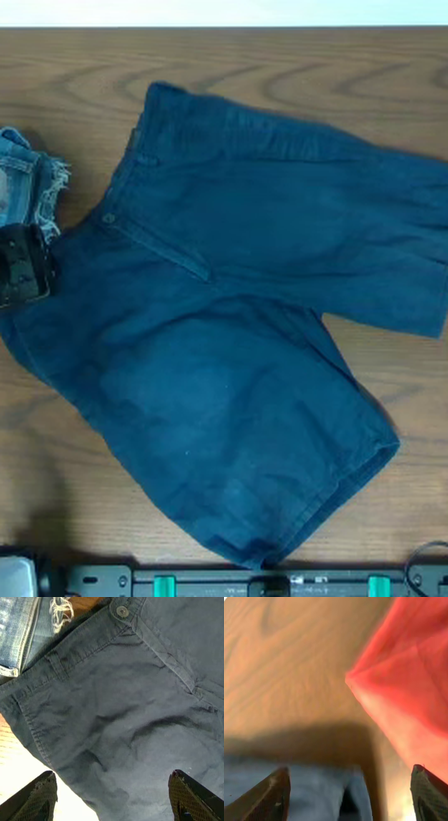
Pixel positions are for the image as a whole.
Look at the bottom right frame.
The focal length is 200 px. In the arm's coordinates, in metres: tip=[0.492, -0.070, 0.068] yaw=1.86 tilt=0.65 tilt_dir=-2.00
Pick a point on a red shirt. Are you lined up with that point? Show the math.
Red shirt: pixel (419, 690)
Spot straight below the gripper: (395, 751)
Error right in the picture ≈ 0.020 m
Error up in the picture ≈ 0.046 m
Picture right, in the arm's axes = (cos(yaw), sin(yaw)) = (cos(1.86), sin(1.86)) = (-0.285, 0.958)
Picture up, in the arm's axes = (-sin(yaw), cos(yaw)) = (-0.958, -0.285)
Move = error right · picture right + error up · picture up = 0.020 · (-0.285, 0.958) + 0.046 · (-0.958, -0.285) = (-0.050, 0.006) m
Goal = tip + move = (0.492, -0.070) + (-0.050, 0.006) = (0.442, -0.064) m
Length of the move = √((-0.050)² + 0.006²) = 0.050 m
Lined up (within 0.02 m)? 0.050 ≥ 0.02, so no
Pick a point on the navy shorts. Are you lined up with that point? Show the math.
Navy shorts: pixel (226, 783)
Spot straight below the gripper: (395, 751)
Error right in the picture ≈ -0.248 m
Error up in the picture ≈ -0.080 m
Picture right, in the arm's axes = (cos(yaw), sin(yaw)) = (cos(1.86), sin(1.86)) = (-0.285, 0.958)
Picture up, in the arm's axes = (-sin(yaw), cos(yaw)) = (-0.958, -0.285)
Move = error right · picture right + error up · picture up = -0.248 · (-0.285, 0.958) + (-0.080) · (-0.958, -0.285) = (0.147, -0.215) m
Goal = tip + move = (0.492, -0.070) + (0.147, -0.215) = (0.639, -0.285) m
Length of the move = √(0.147² + (-0.215)²) = 0.260 m
Lined up (within 0.02 m)? 0.260 ≥ 0.02, so no
